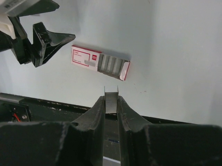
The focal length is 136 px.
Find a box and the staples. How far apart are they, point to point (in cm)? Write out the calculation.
Box: at (100, 62), depth ≈ 27.3 cm
Staples: at (112, 96), depth ≈ 14.3 cm
Offset across the image ≈ 6.2 cm
Depth offset = 27.3 − 14.3 = 13.0 cm
Straight-line distance = √(offset across the image² + depth offset²) = √(6.2² + 13.0²) = 14.4 cm
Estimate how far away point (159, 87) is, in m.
0.250
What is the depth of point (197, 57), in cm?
21.0
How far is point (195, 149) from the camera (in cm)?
3.0
